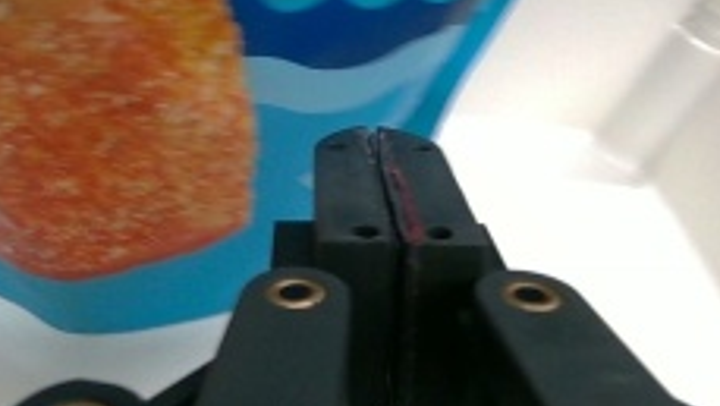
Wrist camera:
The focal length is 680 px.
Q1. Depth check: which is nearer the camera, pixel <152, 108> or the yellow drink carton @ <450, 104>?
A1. not found

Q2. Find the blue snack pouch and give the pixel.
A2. <29, 7>

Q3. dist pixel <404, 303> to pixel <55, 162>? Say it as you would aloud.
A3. six centimetres

